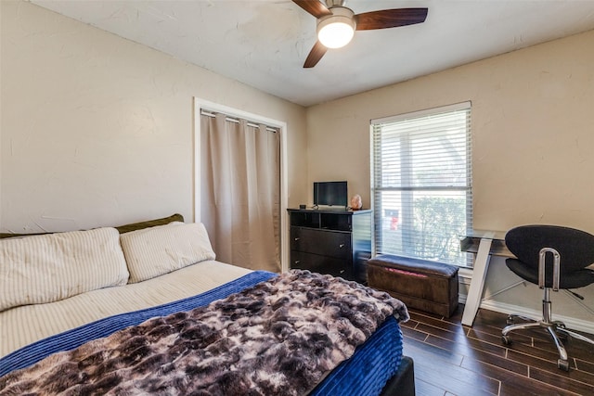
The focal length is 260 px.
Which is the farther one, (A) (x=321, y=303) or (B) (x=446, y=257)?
(B) (x=446, y=257)

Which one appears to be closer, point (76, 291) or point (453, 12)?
point (76, 291)

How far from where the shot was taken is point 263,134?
3361mm

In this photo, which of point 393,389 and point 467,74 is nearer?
point 393,389

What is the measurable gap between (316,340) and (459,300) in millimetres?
2478

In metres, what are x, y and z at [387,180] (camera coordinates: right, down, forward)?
(1.14, -0.22, 3.24)

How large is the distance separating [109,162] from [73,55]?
0.81m

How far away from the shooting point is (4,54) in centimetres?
165

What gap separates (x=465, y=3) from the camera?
181 centimetres

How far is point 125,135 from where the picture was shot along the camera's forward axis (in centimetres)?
216

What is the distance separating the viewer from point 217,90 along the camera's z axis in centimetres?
282

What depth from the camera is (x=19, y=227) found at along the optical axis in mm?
1685

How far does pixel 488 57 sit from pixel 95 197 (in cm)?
376

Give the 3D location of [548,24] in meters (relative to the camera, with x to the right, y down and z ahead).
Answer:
(2.01, -1.39, 2.05)

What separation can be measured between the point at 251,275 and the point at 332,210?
1.53 m

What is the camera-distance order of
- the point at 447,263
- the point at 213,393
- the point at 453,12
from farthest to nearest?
the point at 447,263 > the point at 453,12 > the point at 213,393

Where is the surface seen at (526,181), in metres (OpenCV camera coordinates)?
(2.15, -0.16, 2.40)

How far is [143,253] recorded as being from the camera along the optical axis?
1.79 m

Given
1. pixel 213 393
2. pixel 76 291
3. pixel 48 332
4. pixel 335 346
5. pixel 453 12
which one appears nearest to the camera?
pixel 213 393

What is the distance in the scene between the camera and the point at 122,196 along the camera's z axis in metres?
2.13

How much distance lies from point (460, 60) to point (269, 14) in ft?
6.52

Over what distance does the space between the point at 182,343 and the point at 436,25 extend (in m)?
2.68

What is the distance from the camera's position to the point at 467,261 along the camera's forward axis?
272cm
